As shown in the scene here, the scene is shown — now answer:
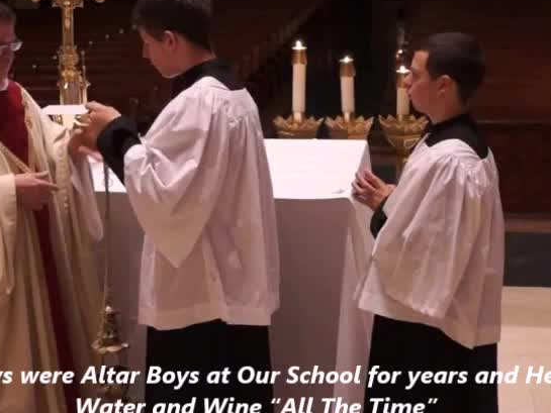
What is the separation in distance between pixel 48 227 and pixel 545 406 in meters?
2.38

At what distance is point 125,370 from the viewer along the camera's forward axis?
3.58 meters

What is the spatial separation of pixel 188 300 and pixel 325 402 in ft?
3.00

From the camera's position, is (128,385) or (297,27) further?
(297,27)

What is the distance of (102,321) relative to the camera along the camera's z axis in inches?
136

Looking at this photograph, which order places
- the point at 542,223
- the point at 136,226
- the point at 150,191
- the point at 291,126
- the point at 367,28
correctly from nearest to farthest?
the point at 150,191
the point at 136,226
the point at 291,126
the point at 542,223
the point at 367,28

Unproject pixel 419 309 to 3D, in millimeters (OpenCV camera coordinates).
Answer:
(387, 278, 3080)

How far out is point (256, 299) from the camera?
3.14m

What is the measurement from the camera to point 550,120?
7869 mm

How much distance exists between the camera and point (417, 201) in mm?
3046

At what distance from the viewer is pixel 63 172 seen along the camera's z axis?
3.41 meters

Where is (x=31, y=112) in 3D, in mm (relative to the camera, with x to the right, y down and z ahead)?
(-721, -278, 3362)

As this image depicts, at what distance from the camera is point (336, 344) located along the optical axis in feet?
12.4

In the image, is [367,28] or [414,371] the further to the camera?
[367,28]

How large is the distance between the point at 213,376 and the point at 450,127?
0.97 m

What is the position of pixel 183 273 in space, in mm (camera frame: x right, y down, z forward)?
(-251, 182, 3113)

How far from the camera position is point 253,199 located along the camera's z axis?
310 cm

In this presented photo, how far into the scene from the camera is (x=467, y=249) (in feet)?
9.95

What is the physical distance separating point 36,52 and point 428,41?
6922 mm

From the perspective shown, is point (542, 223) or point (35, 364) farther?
point (542, 223)

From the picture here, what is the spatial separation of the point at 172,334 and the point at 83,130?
641mm

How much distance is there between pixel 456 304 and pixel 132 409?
4.03ft

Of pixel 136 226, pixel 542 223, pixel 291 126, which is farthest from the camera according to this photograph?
pixel 542 223
